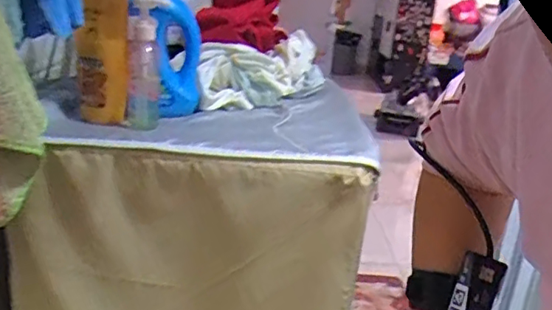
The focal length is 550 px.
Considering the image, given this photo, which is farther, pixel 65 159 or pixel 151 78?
pixel 151 78

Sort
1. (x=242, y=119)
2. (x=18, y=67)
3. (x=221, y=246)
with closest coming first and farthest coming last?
(x=18, y=67) < (x=221, y=246) < (x=242, y=119)

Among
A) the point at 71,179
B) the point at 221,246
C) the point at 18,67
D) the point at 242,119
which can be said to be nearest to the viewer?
the point at 18,67

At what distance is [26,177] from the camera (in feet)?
2.051

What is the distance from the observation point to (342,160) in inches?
29.80

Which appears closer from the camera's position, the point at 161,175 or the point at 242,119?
the point at 161,175

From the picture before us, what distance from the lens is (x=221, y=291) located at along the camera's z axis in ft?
2.606

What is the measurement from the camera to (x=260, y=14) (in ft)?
3.436

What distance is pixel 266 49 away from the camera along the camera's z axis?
1060 mm

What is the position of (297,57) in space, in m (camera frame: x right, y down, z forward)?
(0.041, -0.189, 1.052)

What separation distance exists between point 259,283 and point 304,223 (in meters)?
0.114

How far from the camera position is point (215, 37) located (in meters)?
0.969

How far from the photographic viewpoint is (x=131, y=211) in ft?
2.468

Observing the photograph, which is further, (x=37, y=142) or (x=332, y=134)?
(x=332, y=134)

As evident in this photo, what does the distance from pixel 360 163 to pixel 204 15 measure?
42.7cm

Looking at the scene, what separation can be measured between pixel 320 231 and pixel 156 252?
9.28 inches

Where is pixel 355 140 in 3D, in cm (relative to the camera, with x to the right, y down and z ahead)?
(11.8, -2.1, 81.1)

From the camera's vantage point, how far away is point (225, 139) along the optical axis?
80.8cm

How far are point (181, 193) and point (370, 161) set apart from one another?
26.7cm

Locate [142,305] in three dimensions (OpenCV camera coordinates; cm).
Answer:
(-19.3, 21.7, 78.5)

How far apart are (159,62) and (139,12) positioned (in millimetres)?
79

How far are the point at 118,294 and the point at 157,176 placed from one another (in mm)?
184

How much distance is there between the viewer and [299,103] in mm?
1044
